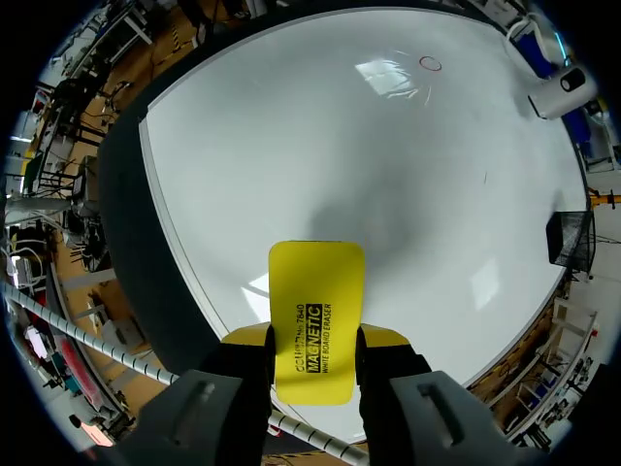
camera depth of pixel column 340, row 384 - 0.090 m
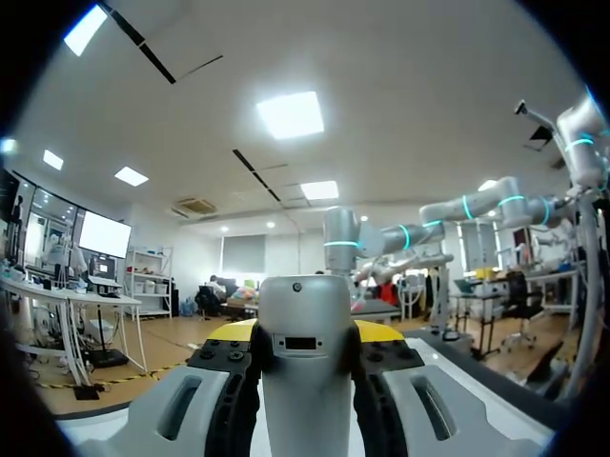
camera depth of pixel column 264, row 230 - 5.373 m
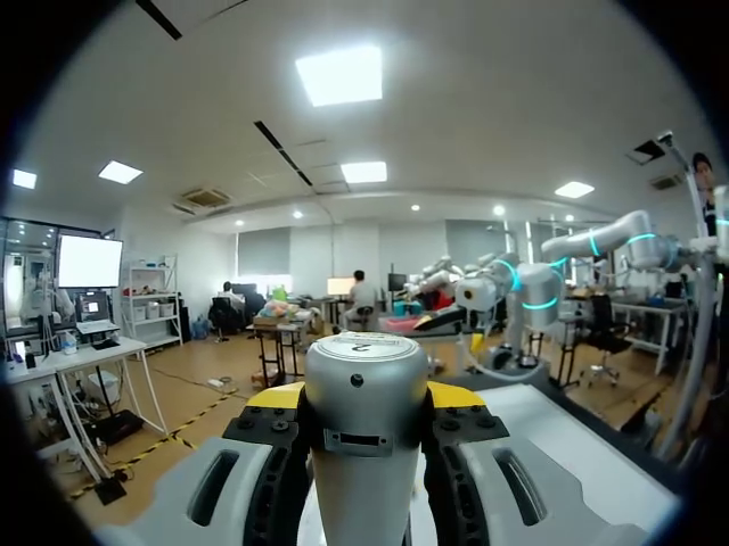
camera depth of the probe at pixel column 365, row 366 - 0.078 m
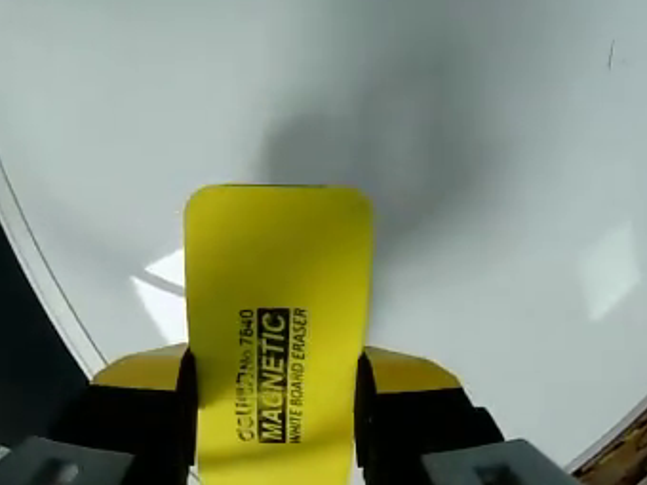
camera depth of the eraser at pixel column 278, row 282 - 0.096 m
